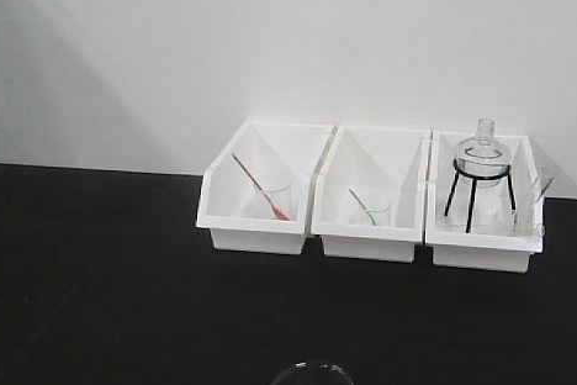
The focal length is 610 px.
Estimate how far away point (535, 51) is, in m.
0.927
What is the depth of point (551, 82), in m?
0.944
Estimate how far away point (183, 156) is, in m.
1.082
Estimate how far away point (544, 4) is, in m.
0.900
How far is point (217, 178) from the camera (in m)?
0.880
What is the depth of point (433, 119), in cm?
99.3
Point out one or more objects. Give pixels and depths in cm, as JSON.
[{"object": "black wire tripod stand", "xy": [507, 169], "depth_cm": 97.6}, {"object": "round glass flask", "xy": [482, 163], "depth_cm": 88.1}]
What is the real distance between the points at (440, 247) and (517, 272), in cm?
11.2
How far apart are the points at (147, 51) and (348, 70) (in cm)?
34.0
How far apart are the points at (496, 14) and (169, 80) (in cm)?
55.0
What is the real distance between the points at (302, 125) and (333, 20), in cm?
18.6
